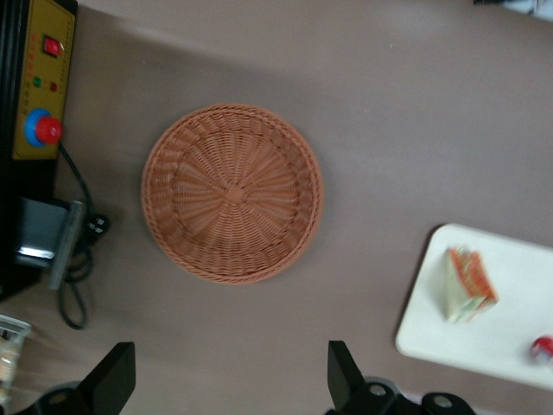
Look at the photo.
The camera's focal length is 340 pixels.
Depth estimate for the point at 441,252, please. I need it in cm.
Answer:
It's 61.3 cm away.
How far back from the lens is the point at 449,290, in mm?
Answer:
The depth is 614 mm.
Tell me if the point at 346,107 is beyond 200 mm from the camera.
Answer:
Yes.
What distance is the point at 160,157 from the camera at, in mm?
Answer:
Around 539 mm.
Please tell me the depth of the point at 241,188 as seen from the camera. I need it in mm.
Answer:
Roughly 574 mm.
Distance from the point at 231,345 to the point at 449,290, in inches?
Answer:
They're about 16.6 in apart.
